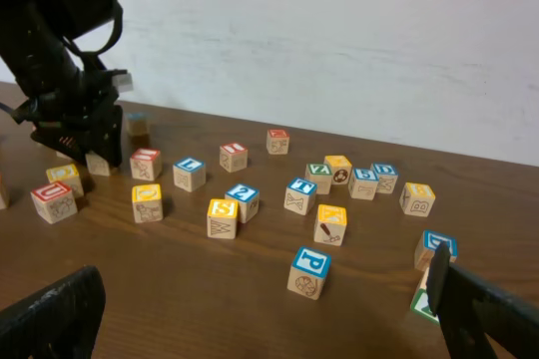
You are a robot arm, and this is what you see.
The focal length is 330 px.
The yellow-topped cube seen at (146, 192) lies at roughly 35.5 centimetres from the camera.
The span of the yellow-topped cube seen at (146, 192) from edge to edge is 2.9 centimetres.
From one end to the other, the yellow-topped cube seen at (146, 192) is roughly 4.1 centimetres.
